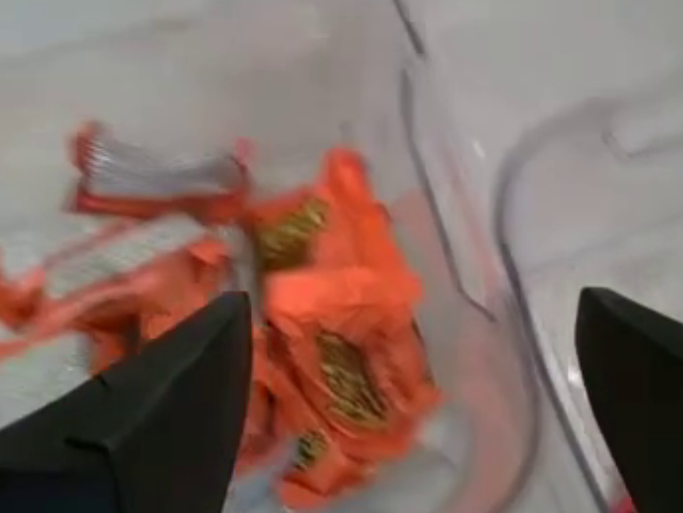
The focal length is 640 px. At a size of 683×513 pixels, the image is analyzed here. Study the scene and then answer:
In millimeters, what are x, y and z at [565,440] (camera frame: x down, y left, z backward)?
(67, -81, -234)

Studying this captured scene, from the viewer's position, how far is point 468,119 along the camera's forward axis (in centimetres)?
28.0

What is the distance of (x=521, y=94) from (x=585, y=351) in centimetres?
20.3

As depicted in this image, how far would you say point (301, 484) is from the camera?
0.715 feet

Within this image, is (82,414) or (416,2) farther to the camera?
(416,2)

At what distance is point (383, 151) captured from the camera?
278mm

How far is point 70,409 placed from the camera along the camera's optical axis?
6.7 centimetres

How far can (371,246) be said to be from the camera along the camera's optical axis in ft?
0.70

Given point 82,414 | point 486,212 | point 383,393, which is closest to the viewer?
point 82,414

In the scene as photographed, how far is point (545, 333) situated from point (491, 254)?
0.122 feet

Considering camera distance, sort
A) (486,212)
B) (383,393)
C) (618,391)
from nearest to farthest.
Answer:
(618,391) < (383,393) < (486,212)

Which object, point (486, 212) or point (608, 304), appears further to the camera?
point (486, 212)

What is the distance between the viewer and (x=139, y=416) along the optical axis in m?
0.07

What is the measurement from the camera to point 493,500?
0.754 ft

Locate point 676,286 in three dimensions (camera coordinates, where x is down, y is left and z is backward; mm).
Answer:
(12, -131, -248)

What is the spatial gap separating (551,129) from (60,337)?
0.688 feet

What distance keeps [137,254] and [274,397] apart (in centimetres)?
7.6

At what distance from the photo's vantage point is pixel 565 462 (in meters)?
0.23

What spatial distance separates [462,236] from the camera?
0.861 feet

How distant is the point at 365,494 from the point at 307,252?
8.9 centimetres

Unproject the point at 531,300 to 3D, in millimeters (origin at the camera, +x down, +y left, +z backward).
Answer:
(17, -75, -251)

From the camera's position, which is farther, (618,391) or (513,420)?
(513,420)

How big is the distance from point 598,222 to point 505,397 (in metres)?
0.08
